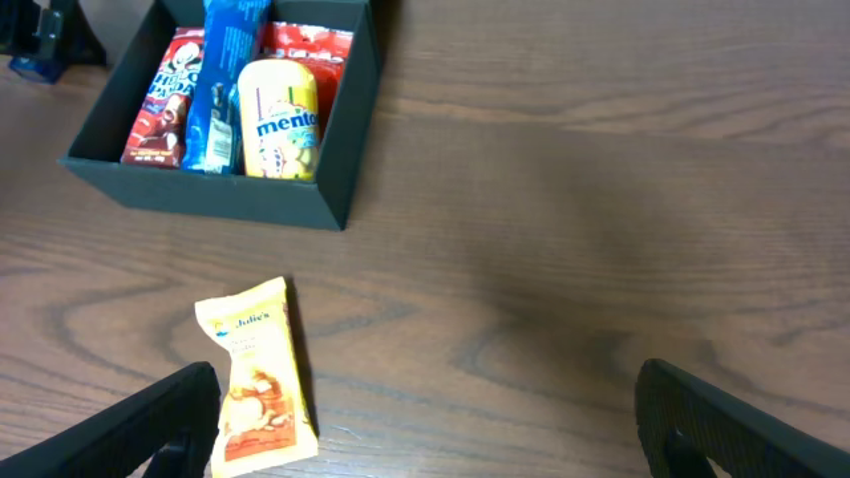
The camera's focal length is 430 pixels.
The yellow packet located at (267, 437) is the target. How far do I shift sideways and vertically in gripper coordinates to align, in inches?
left 4.0in and down 6.4in
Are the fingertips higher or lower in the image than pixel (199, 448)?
higher
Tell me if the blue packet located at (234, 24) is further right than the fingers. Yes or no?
no
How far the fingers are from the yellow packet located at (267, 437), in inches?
about 9.1in
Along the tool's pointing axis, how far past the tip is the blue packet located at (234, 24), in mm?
about 306mm
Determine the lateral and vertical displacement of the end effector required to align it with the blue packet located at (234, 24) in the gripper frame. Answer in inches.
left 5.9in and up 3.3in
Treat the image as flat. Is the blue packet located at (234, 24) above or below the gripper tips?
above
